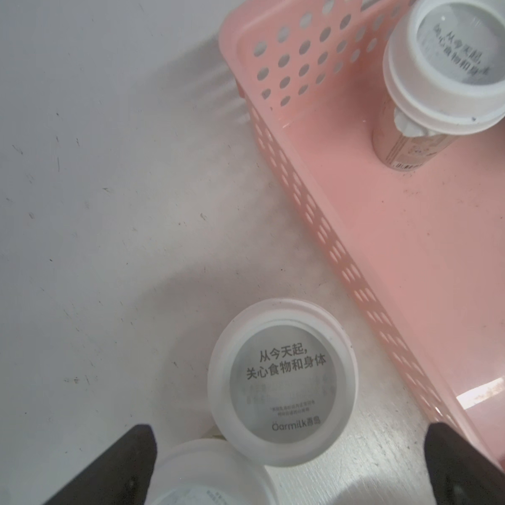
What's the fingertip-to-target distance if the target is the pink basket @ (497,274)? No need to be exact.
20 centimetres.
